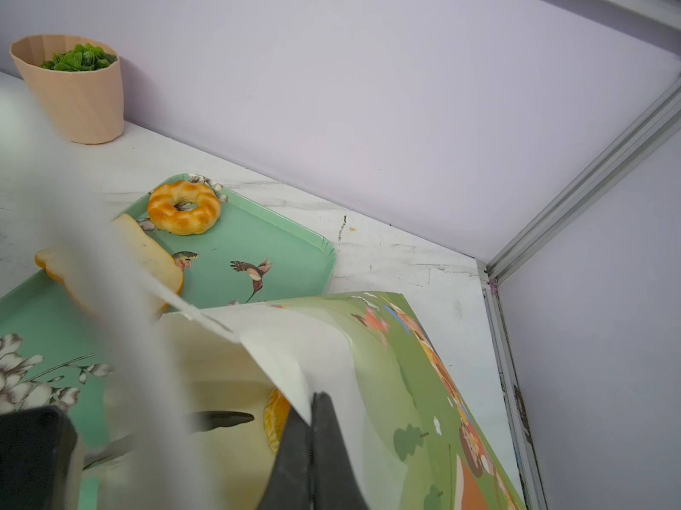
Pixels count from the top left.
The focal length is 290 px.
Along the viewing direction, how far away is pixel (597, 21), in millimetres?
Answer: 376 millimetres
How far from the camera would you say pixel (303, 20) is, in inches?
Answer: 16.1 inches
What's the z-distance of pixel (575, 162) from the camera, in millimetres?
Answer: 490 millimetres
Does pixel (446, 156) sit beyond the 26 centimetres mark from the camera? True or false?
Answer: True
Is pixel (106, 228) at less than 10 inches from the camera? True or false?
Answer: False
